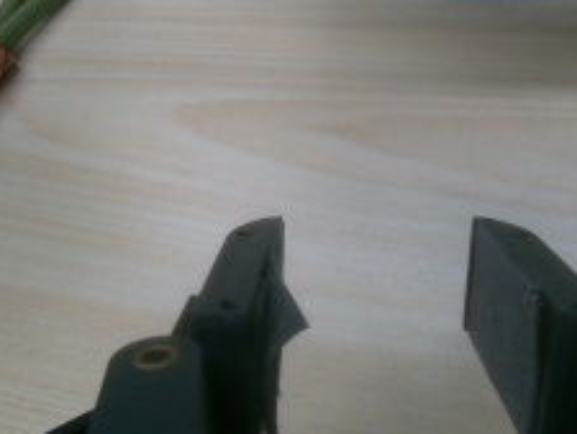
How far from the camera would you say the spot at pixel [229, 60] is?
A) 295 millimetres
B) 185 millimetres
B)
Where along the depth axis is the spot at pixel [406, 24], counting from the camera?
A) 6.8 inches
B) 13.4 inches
A)
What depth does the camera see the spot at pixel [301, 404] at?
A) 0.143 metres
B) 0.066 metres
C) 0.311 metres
A)
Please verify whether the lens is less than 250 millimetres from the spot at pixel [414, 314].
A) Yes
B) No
A)
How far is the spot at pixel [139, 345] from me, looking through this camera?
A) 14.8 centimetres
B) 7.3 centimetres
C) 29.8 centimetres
B)
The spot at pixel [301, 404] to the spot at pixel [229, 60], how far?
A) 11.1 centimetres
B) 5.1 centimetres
A)
